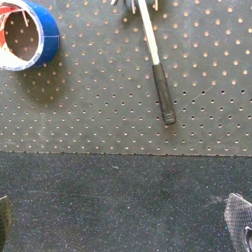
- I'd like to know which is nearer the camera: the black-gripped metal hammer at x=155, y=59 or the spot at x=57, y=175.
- The black-gripped metal hammer at x=155, y=59
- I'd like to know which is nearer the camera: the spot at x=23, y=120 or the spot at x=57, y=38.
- The spot at x=57, y=38
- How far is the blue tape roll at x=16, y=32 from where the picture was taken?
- 0.325 metres
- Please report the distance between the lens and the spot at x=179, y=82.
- 0.320 metres
